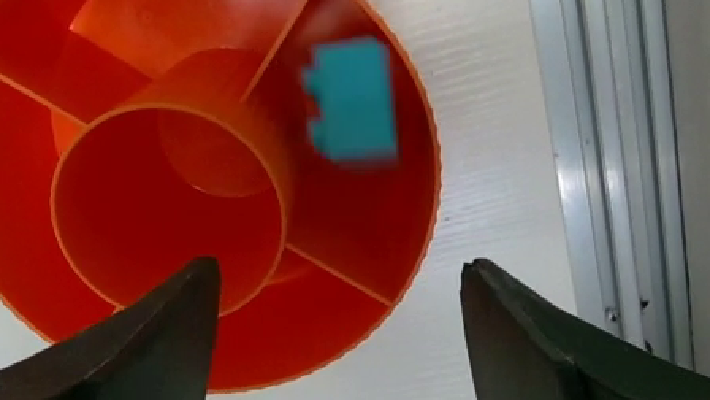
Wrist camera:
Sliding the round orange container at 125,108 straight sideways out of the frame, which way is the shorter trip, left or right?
left
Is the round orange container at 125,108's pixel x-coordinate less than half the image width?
yes
